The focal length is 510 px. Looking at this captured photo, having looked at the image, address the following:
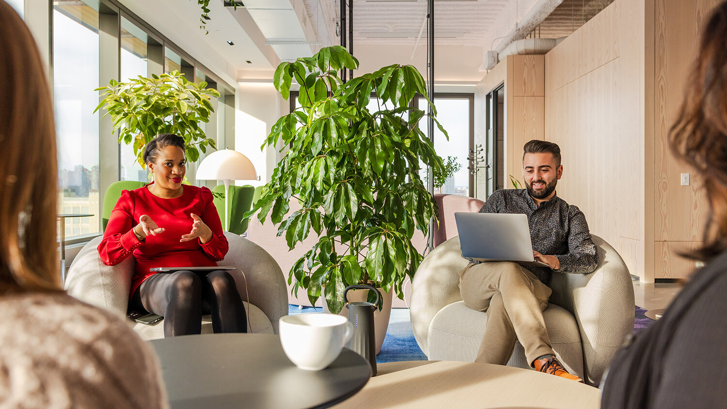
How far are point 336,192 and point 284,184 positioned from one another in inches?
10.5

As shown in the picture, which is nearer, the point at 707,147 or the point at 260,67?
the point at 707,147

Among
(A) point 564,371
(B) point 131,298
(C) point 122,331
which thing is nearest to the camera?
(C) point 122,331

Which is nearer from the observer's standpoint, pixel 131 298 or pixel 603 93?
pixel 131 298

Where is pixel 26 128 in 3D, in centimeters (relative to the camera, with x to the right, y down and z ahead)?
(-25, -6, 38)

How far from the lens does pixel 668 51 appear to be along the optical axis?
14.4 ft

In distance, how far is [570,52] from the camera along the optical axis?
6.08 metres

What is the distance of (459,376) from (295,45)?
6.15 metres

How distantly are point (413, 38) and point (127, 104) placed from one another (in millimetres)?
6363

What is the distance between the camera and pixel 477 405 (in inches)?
40.8

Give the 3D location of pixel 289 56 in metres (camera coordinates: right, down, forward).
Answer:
(-1.06, -2.12, 7.32)

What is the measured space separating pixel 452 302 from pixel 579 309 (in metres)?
0.51

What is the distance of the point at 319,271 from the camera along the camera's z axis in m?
2.35

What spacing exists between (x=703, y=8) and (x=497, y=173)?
157 inches

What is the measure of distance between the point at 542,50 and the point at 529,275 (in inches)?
221

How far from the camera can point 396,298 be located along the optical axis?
357 centimetres

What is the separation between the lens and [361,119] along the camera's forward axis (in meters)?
2.29

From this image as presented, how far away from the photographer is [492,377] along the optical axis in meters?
1.20

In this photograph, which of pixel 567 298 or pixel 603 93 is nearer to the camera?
pixel 567 298

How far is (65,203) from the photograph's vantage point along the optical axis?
13.5ft

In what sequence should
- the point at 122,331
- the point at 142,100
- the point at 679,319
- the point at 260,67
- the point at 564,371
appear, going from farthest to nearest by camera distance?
the point at 260,67 > the point at 142,100 > the point at 564,371 > the point at 679,319 > the point at 122,331

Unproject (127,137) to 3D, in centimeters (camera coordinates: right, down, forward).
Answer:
(-153, -43, 331)

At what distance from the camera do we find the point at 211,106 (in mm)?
3643
